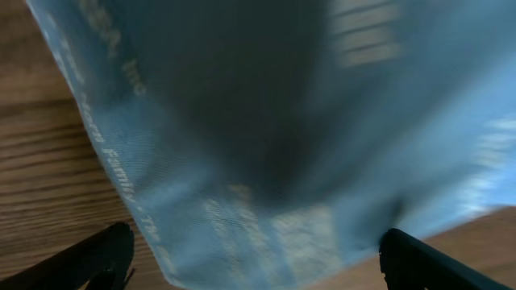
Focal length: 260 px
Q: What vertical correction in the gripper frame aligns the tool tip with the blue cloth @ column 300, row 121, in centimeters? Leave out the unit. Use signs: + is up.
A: 3.6
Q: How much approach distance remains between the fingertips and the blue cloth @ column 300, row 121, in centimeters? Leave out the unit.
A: 2.5
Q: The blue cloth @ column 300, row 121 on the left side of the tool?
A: No.
